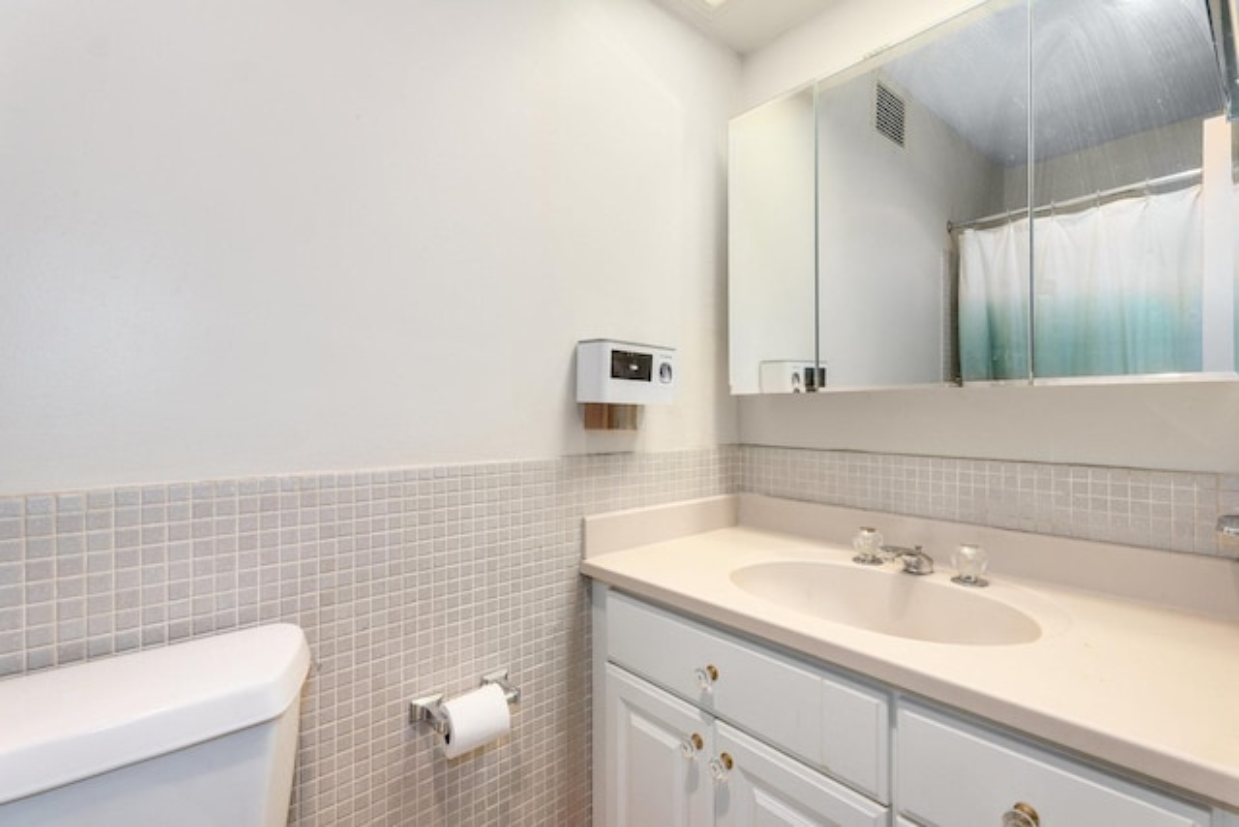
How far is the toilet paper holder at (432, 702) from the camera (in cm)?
107.7
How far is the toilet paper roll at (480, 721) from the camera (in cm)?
105.6
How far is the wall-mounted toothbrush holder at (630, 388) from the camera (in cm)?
131.6
